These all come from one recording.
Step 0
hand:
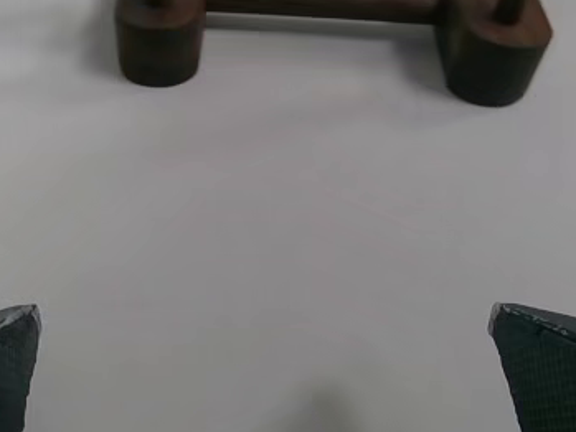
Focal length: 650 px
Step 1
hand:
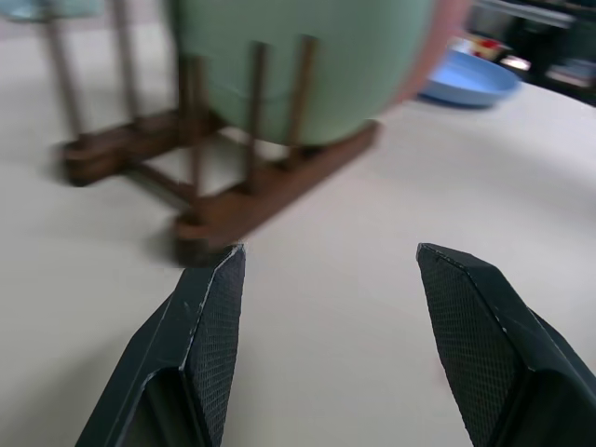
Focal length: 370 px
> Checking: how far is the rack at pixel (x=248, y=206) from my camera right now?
193 mm
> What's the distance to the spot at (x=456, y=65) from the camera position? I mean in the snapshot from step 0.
191 mm
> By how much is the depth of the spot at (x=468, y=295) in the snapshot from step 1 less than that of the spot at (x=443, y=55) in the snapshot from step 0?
130 mm
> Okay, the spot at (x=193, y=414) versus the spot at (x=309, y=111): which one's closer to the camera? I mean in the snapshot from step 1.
The spot at (x=193, y=414)
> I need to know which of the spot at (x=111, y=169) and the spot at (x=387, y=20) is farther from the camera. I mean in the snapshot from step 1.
The spot at (x=111, y=169)
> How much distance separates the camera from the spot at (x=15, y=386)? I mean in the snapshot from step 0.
85 mm
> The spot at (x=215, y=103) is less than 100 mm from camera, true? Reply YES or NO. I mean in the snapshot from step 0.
NO
